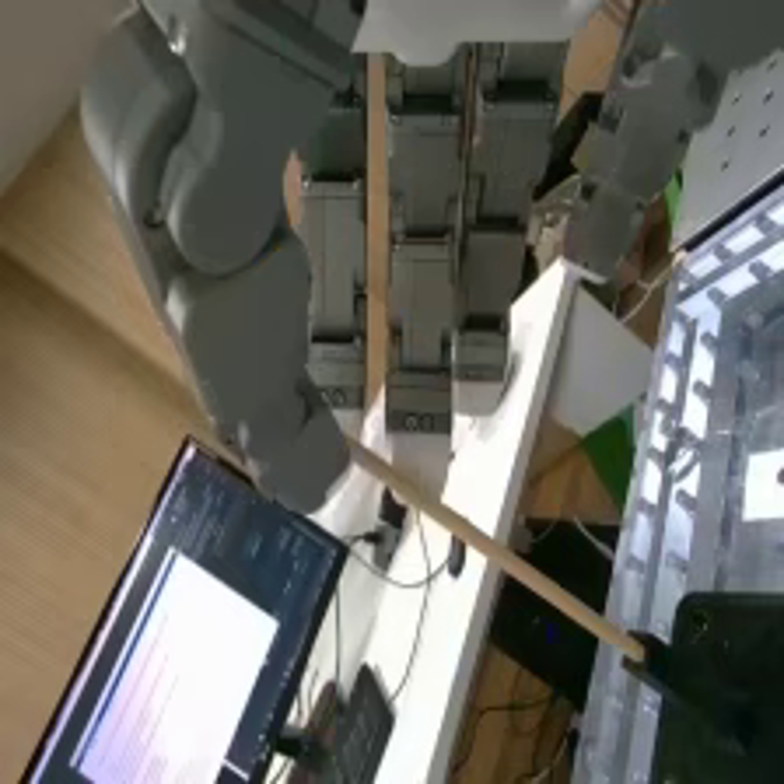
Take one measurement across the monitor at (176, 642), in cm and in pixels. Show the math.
Actual size ≈ 32.1 cm
Opposite edges: (107, 609), (290, 697)
Apparent size = √((290 − 107)² + (697 − 609)²) = 203 px
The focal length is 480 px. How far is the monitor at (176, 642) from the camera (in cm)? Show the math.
Depth = focal length × actual size / apparent size = 480 × 32.1 / 203 = 75.9 cm
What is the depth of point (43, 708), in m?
2.12
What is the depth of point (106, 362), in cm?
240.2
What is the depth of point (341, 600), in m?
1.07
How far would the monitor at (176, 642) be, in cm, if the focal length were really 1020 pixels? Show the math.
Depth = focal length × actual size / apparent size = 1020 × 32.1 / 203 = 161.3 cm
